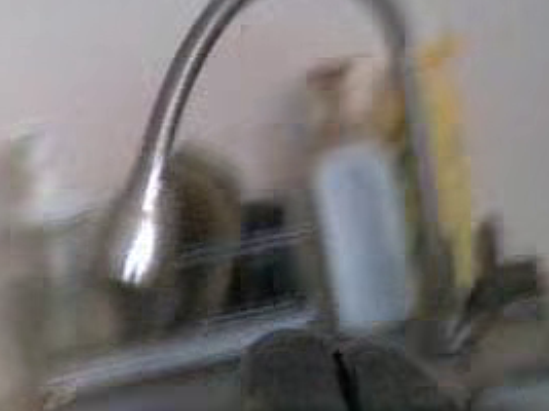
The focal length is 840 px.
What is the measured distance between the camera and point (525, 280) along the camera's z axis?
618 mm

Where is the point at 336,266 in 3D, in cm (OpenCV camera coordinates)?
(4.2, 4.2, 57.4)

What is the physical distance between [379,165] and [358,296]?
0.09 m

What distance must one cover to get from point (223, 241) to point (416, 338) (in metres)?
0.15

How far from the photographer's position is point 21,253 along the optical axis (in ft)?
1.82

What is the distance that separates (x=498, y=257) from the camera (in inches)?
25.63

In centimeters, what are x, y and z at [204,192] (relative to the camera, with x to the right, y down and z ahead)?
(-4.5, -0.8, 53.5)

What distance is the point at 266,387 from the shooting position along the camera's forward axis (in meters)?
0.08

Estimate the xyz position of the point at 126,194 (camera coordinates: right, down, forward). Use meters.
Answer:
(-0.065, -0.005, 0.370)

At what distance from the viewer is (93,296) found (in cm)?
55.4

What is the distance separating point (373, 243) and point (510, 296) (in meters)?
0.12

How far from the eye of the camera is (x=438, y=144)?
1.946 feet

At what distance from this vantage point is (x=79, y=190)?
1.946ft

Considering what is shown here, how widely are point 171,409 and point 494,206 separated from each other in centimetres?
30.1

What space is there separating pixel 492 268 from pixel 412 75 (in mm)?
186

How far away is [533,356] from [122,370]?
26.2 cm

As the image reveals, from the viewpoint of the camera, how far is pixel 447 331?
0.53 metres

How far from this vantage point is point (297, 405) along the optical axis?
7.4cm
